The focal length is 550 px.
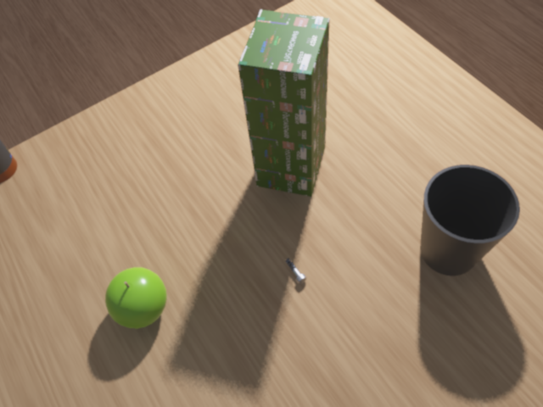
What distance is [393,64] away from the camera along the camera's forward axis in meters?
0.752

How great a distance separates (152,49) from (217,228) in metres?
1.603

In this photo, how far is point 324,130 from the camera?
64.2 cm

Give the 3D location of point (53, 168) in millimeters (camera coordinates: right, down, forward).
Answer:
(-280, -45, 696)

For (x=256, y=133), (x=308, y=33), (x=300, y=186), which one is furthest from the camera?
(x=300, y=186)

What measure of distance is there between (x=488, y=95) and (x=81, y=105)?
156.9cm

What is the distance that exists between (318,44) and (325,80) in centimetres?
7.5

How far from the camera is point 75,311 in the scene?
1.938ft

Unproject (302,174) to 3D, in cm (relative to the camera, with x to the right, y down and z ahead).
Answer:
(3.5, -3.3, 61.2)

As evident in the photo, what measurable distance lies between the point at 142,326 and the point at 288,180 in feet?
0.745

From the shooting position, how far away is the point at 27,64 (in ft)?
6.778

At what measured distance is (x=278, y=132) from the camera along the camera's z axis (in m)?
0.560

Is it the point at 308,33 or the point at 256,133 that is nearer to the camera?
the point at 308,33

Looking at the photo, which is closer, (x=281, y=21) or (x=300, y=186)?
(x=281, y=21)

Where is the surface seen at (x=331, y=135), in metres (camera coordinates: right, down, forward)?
(0.076, -0.086, 0.695)

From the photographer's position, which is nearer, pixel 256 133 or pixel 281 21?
pixel 281 21

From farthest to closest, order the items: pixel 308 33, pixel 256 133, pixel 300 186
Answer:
1. pixel 300 186
2. pixel 256 133
3. pixel 308 33

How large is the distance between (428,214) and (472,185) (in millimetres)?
75

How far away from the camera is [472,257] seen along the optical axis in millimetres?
530

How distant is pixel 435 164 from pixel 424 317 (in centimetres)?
19.5

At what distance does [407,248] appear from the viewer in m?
0.605

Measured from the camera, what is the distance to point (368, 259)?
60.2 cm

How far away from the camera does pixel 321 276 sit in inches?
23.40
